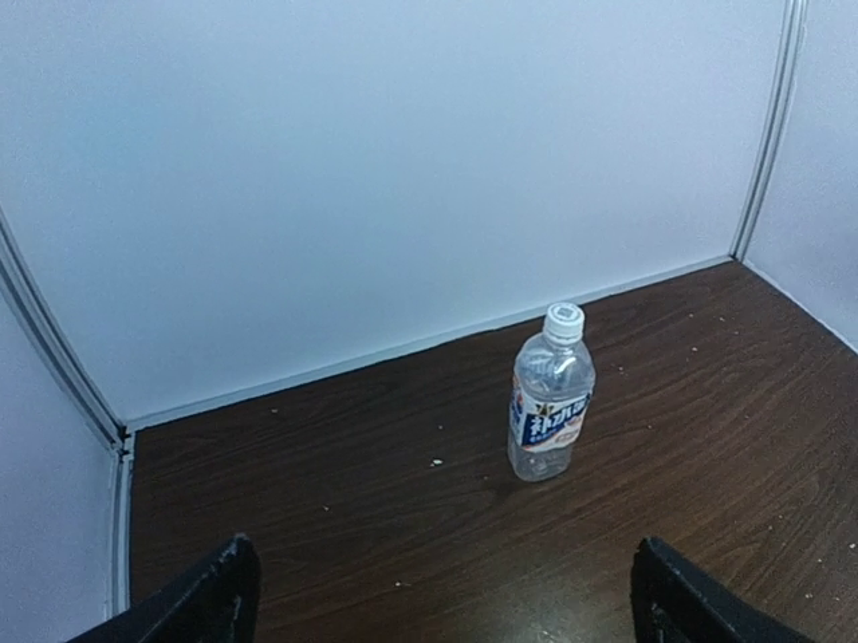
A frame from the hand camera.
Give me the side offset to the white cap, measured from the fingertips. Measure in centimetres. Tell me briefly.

Close to 9.0 centimetres right.

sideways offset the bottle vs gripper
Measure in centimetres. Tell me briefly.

About 8.5 centimetres right, I think.

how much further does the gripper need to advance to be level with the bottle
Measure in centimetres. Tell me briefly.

Around 24.3 centimetres to go.

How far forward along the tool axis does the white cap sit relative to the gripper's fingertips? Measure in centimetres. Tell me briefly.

About 24.7 centimetres.

